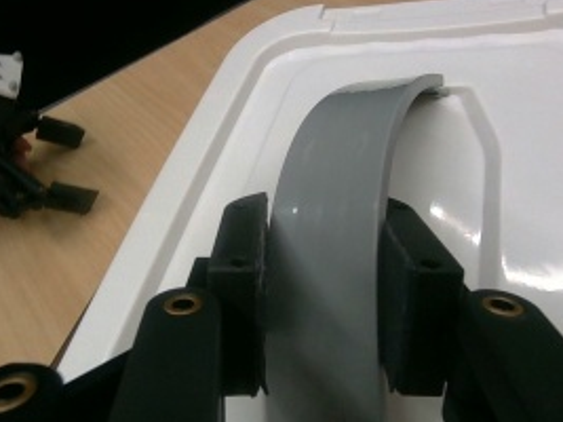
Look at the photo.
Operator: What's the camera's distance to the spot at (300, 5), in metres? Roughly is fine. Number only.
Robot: 0.58
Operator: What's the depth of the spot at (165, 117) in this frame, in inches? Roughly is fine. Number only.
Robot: 18
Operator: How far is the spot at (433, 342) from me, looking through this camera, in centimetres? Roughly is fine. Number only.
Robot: 8
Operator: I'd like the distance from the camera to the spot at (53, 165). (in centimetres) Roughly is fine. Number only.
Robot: 44
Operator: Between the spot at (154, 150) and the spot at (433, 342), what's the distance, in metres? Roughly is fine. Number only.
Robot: 0.40
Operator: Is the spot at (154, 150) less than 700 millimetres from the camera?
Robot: yes
